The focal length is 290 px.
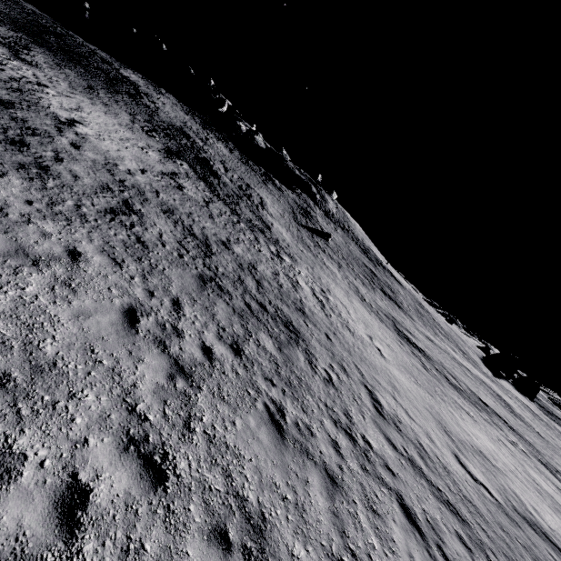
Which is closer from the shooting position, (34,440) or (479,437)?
(34,440)

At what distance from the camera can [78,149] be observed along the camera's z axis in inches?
552

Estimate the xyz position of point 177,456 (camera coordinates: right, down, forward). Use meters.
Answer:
(-1.62, 2.78, 4.55)

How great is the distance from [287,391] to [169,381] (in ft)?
11.7

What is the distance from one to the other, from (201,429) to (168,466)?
955mm

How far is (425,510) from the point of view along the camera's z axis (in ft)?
24.6

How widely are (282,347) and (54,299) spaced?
6.64 metres

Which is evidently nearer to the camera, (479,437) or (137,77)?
(479,437)

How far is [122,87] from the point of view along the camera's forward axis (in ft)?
108

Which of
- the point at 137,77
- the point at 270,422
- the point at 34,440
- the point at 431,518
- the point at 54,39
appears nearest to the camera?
the point at 34,440

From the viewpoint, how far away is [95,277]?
23.1ft

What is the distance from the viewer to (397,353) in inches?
840

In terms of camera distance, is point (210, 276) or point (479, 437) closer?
point (210, 276)

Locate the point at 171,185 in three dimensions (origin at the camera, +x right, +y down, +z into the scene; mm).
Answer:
(-7089, -6203, 19088)

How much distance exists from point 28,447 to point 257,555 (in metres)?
3.37

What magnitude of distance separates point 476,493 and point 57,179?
1848cm

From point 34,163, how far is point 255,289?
918cm

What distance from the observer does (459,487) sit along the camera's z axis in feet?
32.1

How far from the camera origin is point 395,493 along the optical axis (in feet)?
24.0

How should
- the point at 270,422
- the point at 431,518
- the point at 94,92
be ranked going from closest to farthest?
the point at 270,422
the point at 431,518
the point at 94,92

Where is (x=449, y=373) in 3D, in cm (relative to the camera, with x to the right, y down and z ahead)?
(1668, 916, 2843)

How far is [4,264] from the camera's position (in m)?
5.65

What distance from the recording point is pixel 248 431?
5.96m
